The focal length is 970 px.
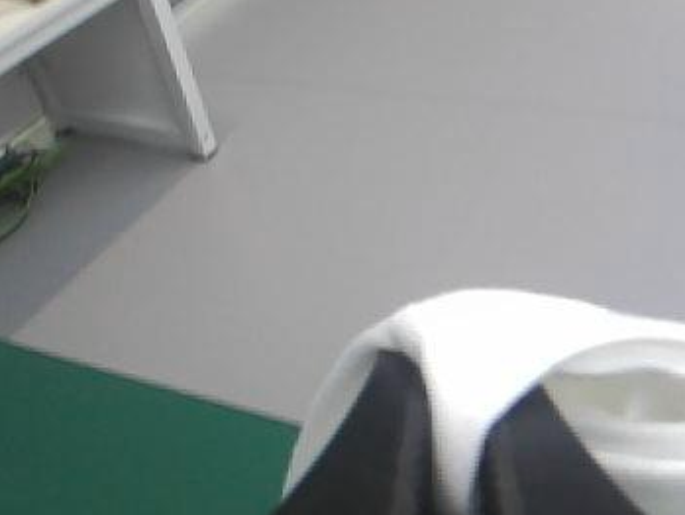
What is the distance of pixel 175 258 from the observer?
236.2 cm

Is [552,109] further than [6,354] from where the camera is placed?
Yes

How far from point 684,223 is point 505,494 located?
2029 millimetres

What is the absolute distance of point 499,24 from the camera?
9.678 ft

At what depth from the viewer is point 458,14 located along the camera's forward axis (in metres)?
3.078

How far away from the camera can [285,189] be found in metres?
2.492

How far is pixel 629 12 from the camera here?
2.814 m

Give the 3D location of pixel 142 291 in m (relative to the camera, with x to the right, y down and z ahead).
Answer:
(-0.451, 0.074, 2.287)

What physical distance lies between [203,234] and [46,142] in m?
0.848

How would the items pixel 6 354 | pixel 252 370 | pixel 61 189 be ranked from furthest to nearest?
pixel 61 189 > pixel 252 370 > pixel 6 354

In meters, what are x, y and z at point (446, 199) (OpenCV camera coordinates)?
(0.245, -0.135, 2.275)

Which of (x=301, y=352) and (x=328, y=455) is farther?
(x=301, y=352)

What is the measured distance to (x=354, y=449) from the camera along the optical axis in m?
0.094

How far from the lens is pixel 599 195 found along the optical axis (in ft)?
7.006

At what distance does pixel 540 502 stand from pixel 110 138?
2.931 m

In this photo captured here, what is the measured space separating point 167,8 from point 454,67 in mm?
833

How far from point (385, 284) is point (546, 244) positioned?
0.354 m

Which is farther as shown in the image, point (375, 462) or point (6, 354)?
point (6, 354)

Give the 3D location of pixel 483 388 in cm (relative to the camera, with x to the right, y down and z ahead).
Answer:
(1.5, 1.4, 10.4)

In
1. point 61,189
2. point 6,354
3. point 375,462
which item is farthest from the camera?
point 61,189

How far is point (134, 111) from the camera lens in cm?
280.4

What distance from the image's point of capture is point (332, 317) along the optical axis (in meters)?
2.040

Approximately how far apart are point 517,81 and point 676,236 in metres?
0.838
